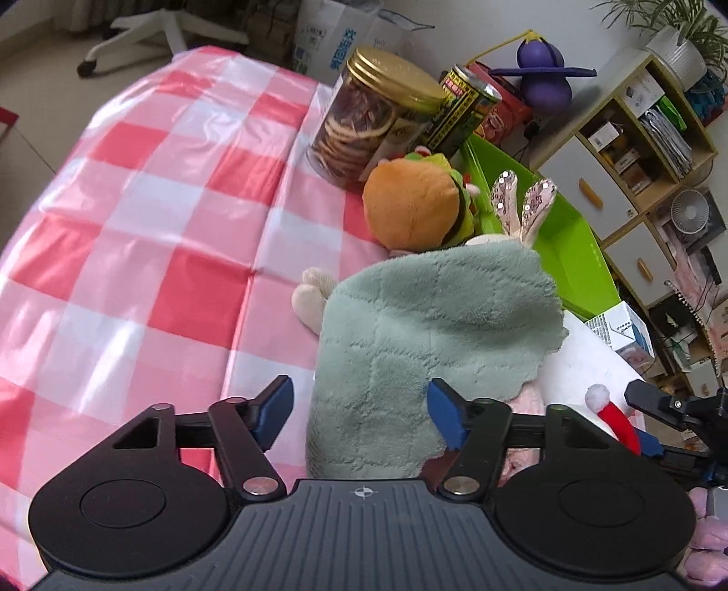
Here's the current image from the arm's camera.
**Now determine: the spot at pixel (x=401, y=379) or the spot at pixel (x=482, y=110), which is farther from the camera?**
The spot at pixel (x=482, y=110).

**Relative to the camera, is the checked tablecloth at (x=137, y=218) farther off than the spot at pixel (x=553, y=266)? Answer yes or no.**
No.

**What is the distance between the camera and the bunny toy at (x=528, y=207) (centimetres)? Roughly is fine. Spell it out.**
Eighteen centimetres.

**Compute the depth of the green cloth at (x=428, y=328) in camera coordinates. [centimetres] Roughly is fine. Spell it out.**
Seventeen centimetres.

**Tell me how far into the scene the spot at pixel (x=221, y=149) sits, measured from the camera. [centimetres] Roughly is fine. Spell it out.**
Twenty-four centimetres.

**dist the checked tablecloth at (x=137, y=218) to the green cloth at (x=428, y=328) (centimetres)? Roughly is fine. Spell it out.**
Nineteen centimetres.

**how about the spot at pixel (x=628, y=199), is it farther than 40 centimetres from the camera
Answer yes or no.**
Yes.

